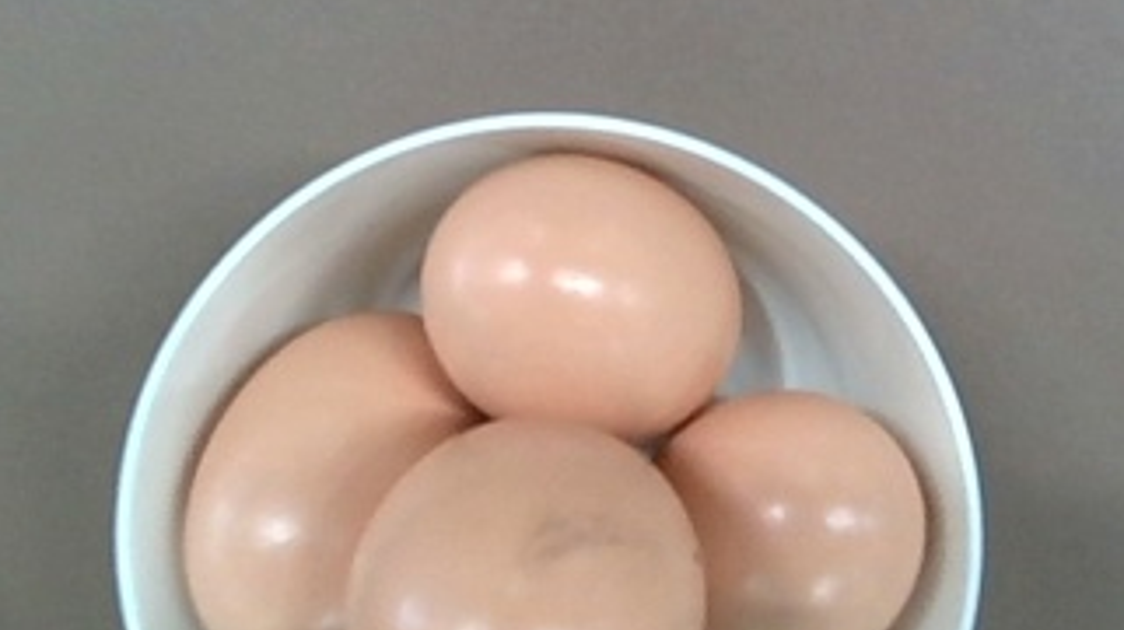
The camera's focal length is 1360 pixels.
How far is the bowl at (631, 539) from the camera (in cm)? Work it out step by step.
Actual size ≈ 11.8 cm
Opposite edges: (117, 539), (978, 539)
Size in pixels = 978 − 117 = 861 px
Depth = focal length × actual size ÷ size in pixels = 1360 × 11.8 ÷ 861 = 18.6 cm
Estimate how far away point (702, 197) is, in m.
0.195
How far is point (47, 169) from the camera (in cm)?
22.7
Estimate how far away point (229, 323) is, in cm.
19.3
